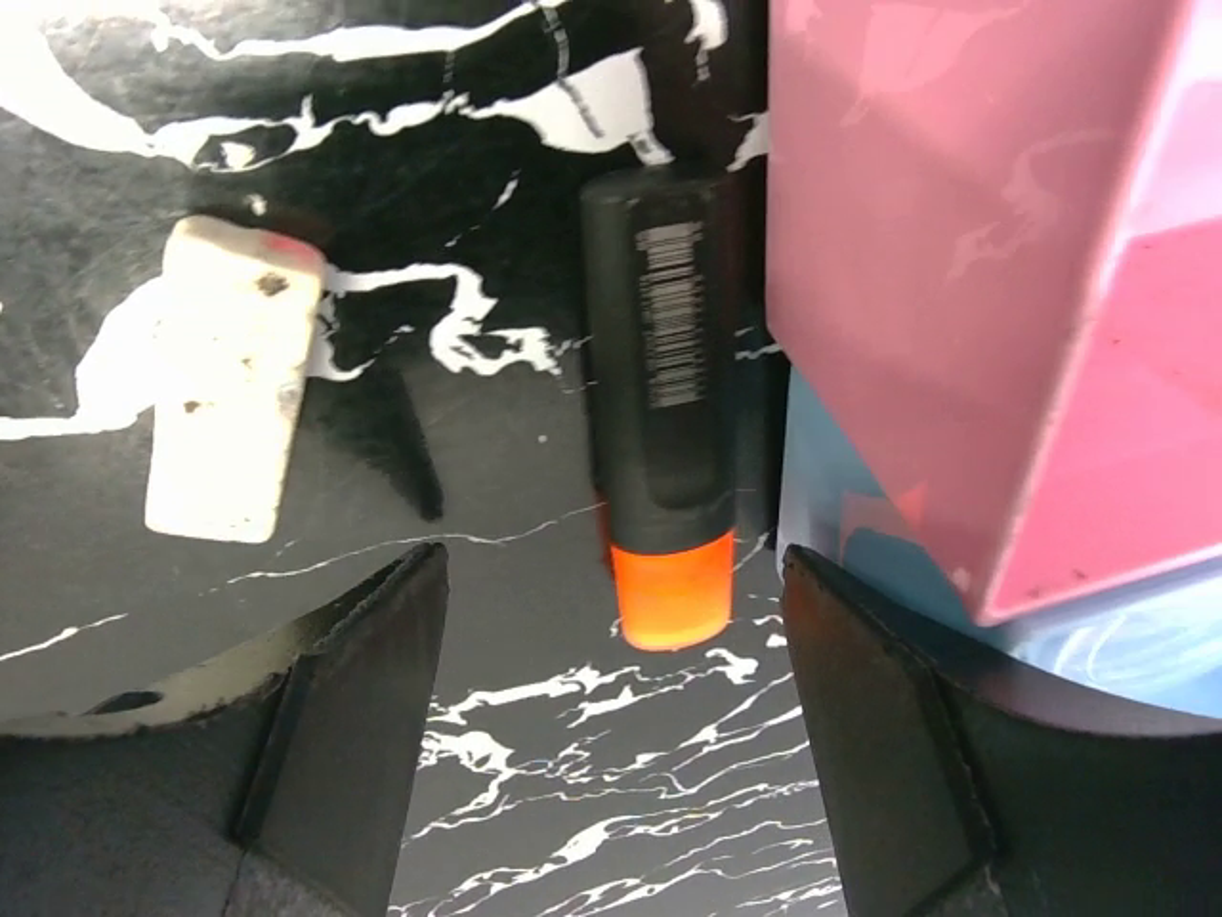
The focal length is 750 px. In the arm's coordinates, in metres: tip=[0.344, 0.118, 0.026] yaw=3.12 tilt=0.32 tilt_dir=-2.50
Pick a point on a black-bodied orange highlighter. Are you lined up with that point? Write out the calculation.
Black-bodied orange highlighter: at (655, 237)
Spot straight below the gripper: (588, 504)
Error right in the image ~ 0.010 m
Error up in the image ~ 0.063 m
Image right, in the arm's axes = (cos(yaw), sin(yaw)) = (cos(3.12), sin(3.12)) = (-1.000, 0.022)
Image up, in the arm's axes = (-sin(yaw), cos(yaw)) = (-0.022, -1.000)
Move = error right * image right + error up * image up = 0.010 * (-1.000, 0.022) + 0.063 * (-0.022, -1.000) = (-0.011, -0.063) m
Goal = tip + move = (0.344, 0.118) + (-0.011, -0.063) = (0.333, 0.055) m
Length of the move = sqrt((-0.011)**2 + (-0.063)**2) = 0.064 m
Lined up (within 0.02 m)? 0.064 >= 0.02, so no
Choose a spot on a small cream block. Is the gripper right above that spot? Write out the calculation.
Small cream block: at (235, 333)
Spot straight below the gripper: (588, 504)
Error right in the image ~ -0.054 m
Error up in the image ~ 0.056 m
Image right, in the arm's axes = (cos(yaw), sin(yaw)) = (cos(3.12), sin(3.12)) = (-1.000, 0.022)
Image up, in the arm's axes = (-sin(yaw), cos(yaw)) = (-0.022, -1.000)
Move = error right * image right + error up * image up = -0.054 * (-1.000, 0.022) + 0.056 * (-0.022, -1.000) = (0.053, -0.057) m
Goal = tip + move = (0.344, 0.118) + (0.053, -0.057) = (0.397, 0.061) m
Length of the move = sqrt(0.053**2 + (-0.057)**2) = 0.078 m
Lined up (within 0.02 m)? 0.078 >= 0.02, so no
